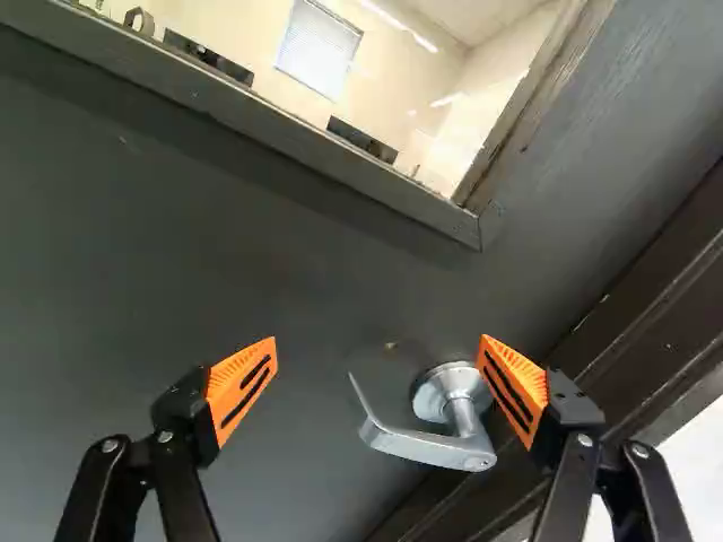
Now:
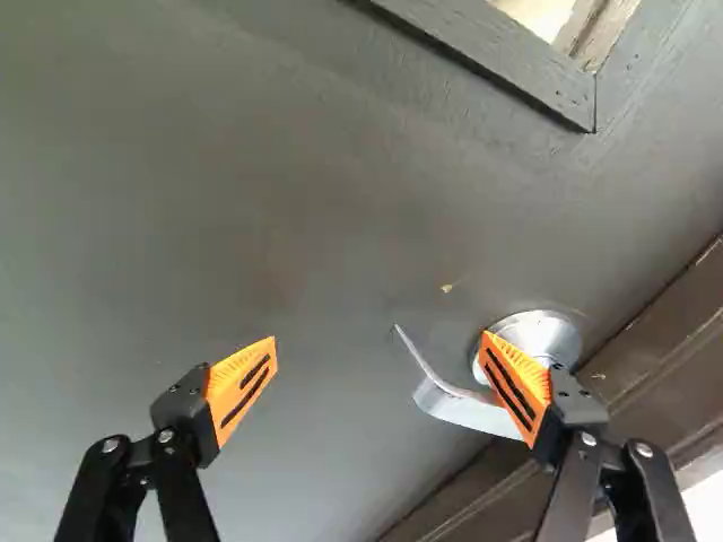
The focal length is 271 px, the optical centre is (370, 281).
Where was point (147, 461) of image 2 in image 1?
on the gripper
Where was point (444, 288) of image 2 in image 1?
[388, 345]
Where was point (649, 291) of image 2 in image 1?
[541, 349]
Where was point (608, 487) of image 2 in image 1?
on the gripper
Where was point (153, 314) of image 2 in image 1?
[152, 362]
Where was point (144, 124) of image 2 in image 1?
[167, 232]
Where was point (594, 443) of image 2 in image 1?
on the gripper
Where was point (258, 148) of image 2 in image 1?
[251, 251]
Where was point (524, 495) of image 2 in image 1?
[457, 513]
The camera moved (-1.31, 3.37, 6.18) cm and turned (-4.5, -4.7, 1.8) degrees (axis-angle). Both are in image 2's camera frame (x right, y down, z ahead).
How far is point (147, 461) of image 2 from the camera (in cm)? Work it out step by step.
In image 1: it moves with the camera, so can't triangulate
Estimated depth ≈ 9.9 cm
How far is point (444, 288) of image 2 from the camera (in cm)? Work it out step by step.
In image 1: (388, 345)
Lens distortion: small
Without the rotation = (388, 345) rotated by (4.5, 4.7, -1.8) degrees = (412, 322)
Parallax in y = 322 - 288 = 34 px
Pixels from centre = 322 - 281 = 41 px
Depth = (focal length · move down - pixels from centre · move ahead) / parallax = (271 · 3.37 - 41 · 6.18) / 34 = (913.27 - 253.38) / 34 = 659.89 / 34 = 19.4 cm
